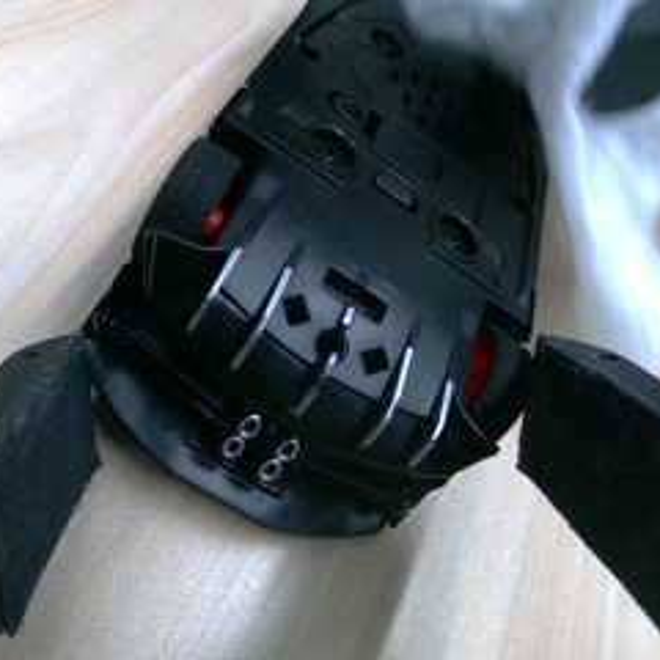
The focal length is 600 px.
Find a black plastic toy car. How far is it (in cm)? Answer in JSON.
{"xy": [309, 323], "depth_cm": 8.2}
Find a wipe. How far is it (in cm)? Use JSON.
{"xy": [625, 155], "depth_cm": 12.4}
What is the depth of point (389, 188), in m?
0.096
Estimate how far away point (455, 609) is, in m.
0.112
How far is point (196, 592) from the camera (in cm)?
9.9
